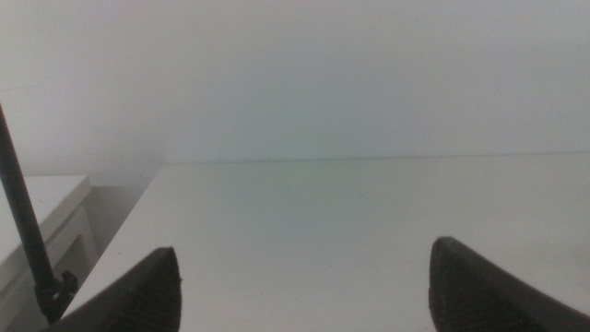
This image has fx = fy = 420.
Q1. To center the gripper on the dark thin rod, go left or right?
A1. Left.

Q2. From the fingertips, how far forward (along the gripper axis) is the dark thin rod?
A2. Approx. 11.2 inches.

